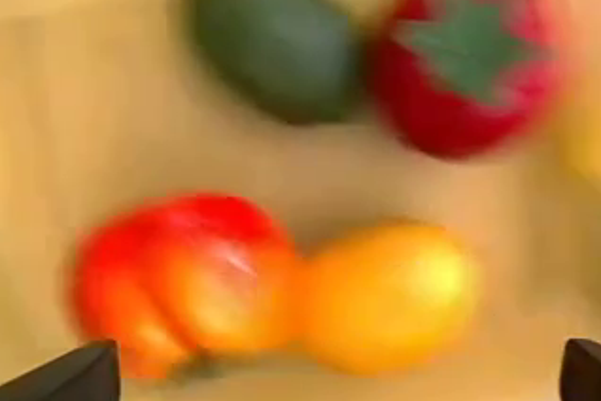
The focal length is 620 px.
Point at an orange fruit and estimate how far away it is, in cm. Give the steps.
Location: (392, 294)
Endpoints: (301, 297), (479, 297)
Size in the image = 479 − 301 = 178 px
True size ≈ 6.6 cm
Depth = focal length × true size ÷ size in the image = 620 × 6.6 ÷ 178 = 23.0 cm
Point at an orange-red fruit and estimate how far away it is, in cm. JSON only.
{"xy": [178, 284], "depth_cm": 20.2}
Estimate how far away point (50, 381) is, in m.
0.086
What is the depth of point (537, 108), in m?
0.201
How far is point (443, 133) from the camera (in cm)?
20.9
